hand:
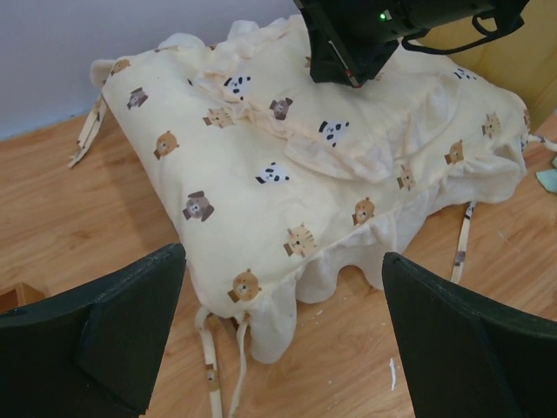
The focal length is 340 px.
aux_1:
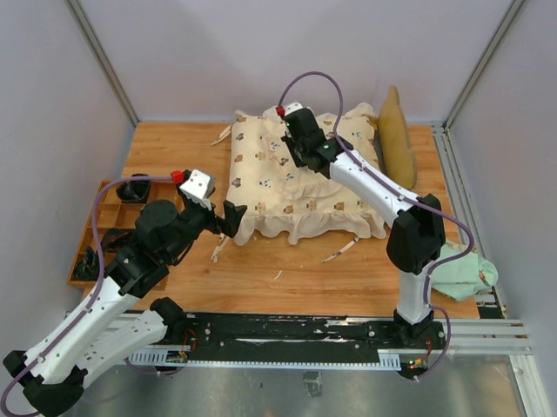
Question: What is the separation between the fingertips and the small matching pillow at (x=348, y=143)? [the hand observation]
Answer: About 22.5cm from the small matching pillow at (x=348, y=143).

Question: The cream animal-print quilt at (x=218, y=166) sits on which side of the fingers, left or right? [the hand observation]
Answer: Pretty sure it's left.

